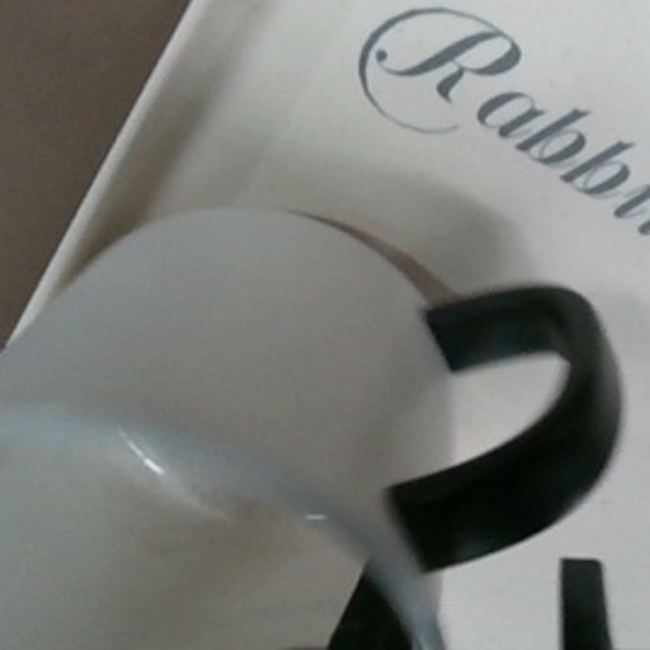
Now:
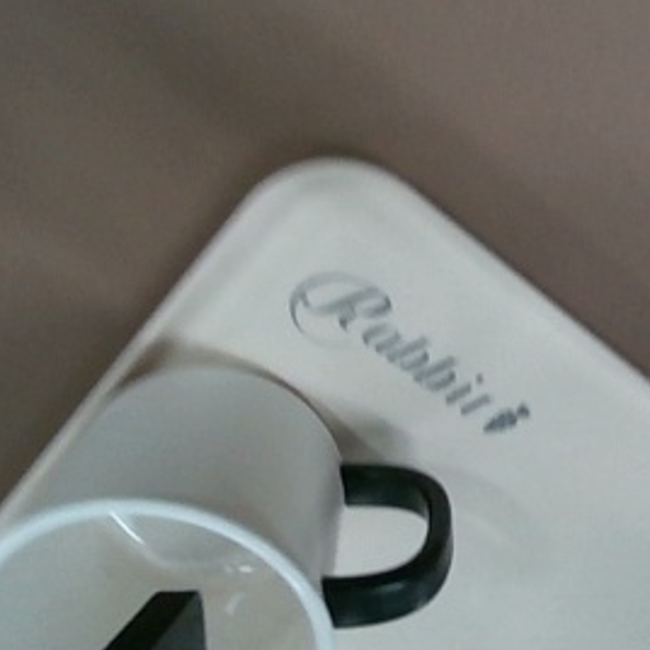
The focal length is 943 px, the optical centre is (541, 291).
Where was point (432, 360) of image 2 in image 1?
[592, 147]
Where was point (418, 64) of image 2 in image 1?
out of view
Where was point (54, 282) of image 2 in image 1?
out of view
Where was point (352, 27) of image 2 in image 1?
out of view
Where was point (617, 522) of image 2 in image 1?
out of view
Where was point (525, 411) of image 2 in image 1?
out of view
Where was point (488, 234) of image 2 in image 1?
out of view
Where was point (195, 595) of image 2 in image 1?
on the gripper
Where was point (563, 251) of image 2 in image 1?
out of view
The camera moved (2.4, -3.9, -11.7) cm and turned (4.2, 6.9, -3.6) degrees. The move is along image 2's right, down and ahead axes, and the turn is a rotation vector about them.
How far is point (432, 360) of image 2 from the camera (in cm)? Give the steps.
Same point in image 1: (592, 147)
Lens distortion: small
With the camera's turn undone = (592, 147) rotated by (-4.2, -6.9, 3.6) degrees = (485, 217)
Disparity in y = 217 - 360 = -143 px
Pixels from centre = 217 - 291 = -74 px
Depth = (focal length × move down - pixels from centre × move ahead) / disparity = (943 × (-3.9) - (-74) × (-11.7)) / (-143) = (-3677.7 - 865.8) / (-143) = -4543.5 / (-143) = 31.8 cm
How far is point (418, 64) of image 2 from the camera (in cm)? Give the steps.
Same point in image 1: out of view, so can't triangulate
Depth ≈ 27.9 cm
